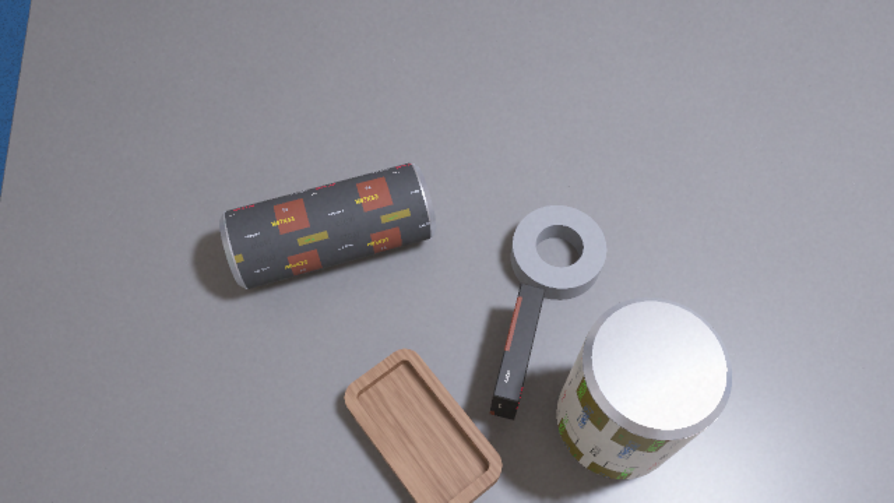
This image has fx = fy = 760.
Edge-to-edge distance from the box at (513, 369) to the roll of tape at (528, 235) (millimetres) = 12
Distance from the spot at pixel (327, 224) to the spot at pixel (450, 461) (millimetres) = 164
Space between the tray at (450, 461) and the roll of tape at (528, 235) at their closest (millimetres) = 88
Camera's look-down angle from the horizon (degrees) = 63
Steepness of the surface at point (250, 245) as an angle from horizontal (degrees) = 28
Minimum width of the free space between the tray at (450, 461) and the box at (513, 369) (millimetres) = 14
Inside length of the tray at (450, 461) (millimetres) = 85
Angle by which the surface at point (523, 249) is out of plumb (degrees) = 90
